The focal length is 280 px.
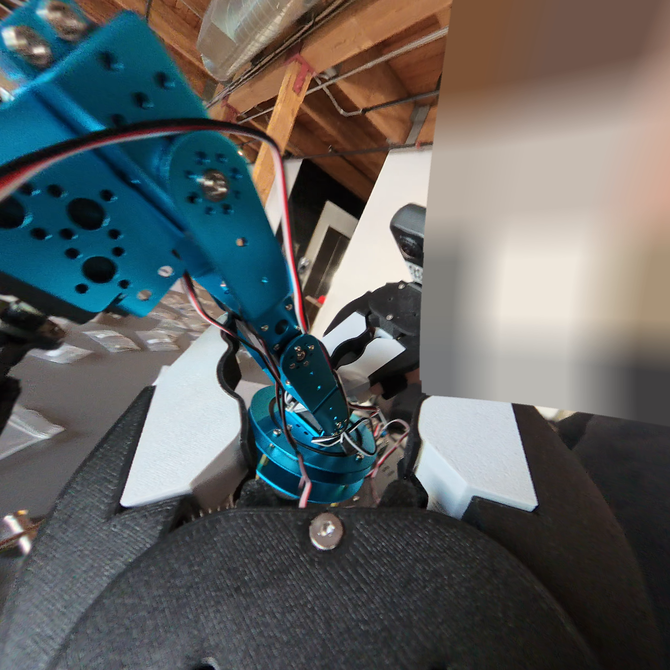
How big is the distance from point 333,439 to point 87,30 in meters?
0.234

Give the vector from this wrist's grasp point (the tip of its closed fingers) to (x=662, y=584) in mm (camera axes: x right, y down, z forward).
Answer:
(187, 157, 8)

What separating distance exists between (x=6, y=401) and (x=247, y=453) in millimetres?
75

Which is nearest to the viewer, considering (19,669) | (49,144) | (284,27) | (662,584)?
(19,669)

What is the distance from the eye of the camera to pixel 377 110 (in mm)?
3055

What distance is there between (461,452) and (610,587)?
2.9 cm

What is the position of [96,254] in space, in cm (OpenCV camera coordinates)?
(-6.5, -2.2, 7.6)

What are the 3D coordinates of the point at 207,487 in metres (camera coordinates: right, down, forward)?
(-0.029, 0.034, 0.064)

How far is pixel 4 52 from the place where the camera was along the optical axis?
2.37 inches

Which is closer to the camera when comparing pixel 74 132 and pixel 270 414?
pixel 74 132

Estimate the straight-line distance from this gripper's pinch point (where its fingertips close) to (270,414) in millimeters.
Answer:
127

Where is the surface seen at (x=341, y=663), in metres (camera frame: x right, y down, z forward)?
(0.001, 0.043, 0.037)

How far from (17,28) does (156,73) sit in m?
0.027

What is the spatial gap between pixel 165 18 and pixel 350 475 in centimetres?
572.4

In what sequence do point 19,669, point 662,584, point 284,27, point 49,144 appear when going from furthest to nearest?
point 284,27, point 662,584, point 49,144, point 19,669

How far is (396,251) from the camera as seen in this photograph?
3128 millimetres

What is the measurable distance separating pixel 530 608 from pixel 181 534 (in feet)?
0.187

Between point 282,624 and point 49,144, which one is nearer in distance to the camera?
point 282,624

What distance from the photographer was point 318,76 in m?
2.947

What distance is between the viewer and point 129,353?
378mm

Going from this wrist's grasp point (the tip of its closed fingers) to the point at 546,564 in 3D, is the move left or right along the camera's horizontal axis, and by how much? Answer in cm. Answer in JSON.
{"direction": "right", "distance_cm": 3.8}

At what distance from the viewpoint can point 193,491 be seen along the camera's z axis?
6.1cm

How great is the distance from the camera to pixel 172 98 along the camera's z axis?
0.071 meters

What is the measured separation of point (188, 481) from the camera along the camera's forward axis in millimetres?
62

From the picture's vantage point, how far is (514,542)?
0.052 m

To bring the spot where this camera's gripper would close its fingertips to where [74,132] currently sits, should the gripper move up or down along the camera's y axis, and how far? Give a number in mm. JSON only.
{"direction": "up", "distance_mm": 31}

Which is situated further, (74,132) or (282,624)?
(74,132)
